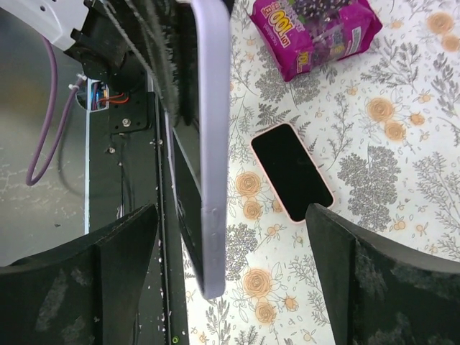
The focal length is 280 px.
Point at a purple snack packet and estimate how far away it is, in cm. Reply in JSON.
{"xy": [307, 34], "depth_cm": 40.1}
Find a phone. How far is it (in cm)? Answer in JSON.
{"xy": [299, 186], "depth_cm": 41.8}
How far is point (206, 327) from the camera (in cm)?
40.5
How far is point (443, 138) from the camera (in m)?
0.416
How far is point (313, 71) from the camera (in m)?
0.468
